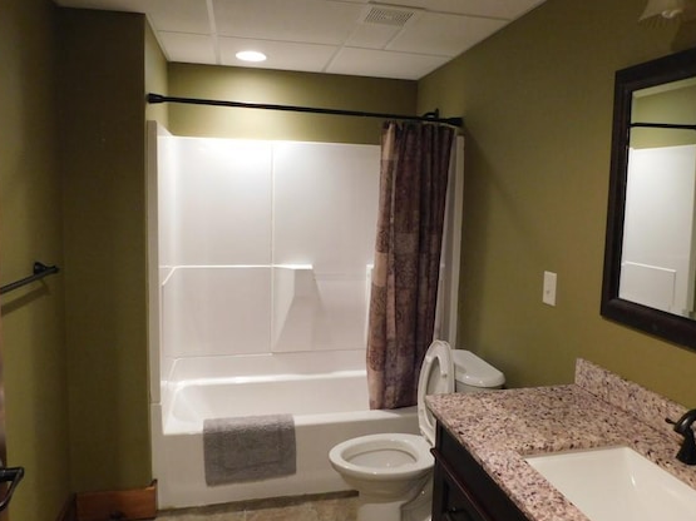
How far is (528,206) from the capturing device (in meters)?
2.21

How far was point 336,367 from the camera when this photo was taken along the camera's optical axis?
138 inches

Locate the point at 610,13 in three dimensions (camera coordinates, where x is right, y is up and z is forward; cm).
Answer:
(85, 80, 171)

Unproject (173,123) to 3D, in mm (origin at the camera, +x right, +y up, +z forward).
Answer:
(-1040, 822, 3263)

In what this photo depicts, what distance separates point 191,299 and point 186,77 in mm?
1326

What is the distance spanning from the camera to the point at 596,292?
1797 millimetres

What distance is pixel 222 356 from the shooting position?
11.0 ft

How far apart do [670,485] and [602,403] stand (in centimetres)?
45

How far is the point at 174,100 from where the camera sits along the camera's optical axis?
251 centimetres

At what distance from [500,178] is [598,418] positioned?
121 cm

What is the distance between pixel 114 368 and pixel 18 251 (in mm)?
790

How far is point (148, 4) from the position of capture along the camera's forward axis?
7.31 ft

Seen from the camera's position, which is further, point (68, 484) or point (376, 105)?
point (376, 105)

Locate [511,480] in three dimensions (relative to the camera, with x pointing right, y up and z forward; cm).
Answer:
(37, -50, 124)

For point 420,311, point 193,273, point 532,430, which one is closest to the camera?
point 532,430

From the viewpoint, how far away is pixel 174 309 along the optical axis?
128 inches

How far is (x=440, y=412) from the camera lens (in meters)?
1.63

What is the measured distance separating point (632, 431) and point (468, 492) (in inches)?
19.5

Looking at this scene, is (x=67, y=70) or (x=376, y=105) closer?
(x=67, y=70)

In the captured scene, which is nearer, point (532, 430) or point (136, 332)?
point (532, 430)

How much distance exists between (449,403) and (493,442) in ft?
0.91

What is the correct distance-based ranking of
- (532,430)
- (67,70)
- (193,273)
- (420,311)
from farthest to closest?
(193,273), (420,311), (67,70), (532,430)

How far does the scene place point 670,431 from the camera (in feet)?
4.86
